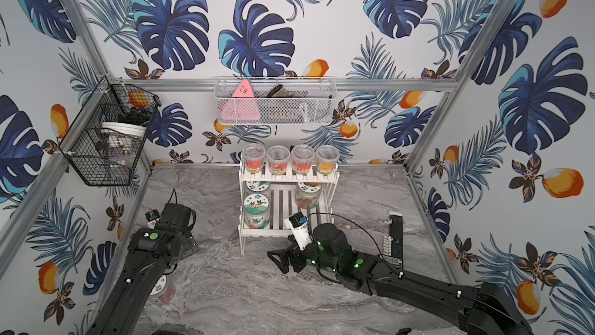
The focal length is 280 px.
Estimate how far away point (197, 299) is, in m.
0.87
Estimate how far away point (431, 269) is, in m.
0.94
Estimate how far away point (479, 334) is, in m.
0.41
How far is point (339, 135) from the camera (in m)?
1.16
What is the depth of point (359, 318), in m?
0.84
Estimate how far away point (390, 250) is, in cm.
96.6
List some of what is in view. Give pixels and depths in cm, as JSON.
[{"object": "clear seed container", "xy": [253, 154], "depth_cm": 79.6}, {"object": "clear seed container", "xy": [278, 156], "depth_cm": 79.2}, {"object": "green lid seed jar", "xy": [252, 187], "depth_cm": 88.0}]
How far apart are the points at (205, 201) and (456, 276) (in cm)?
97.0
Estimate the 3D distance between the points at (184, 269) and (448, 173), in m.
1.01
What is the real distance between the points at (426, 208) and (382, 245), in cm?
32.3
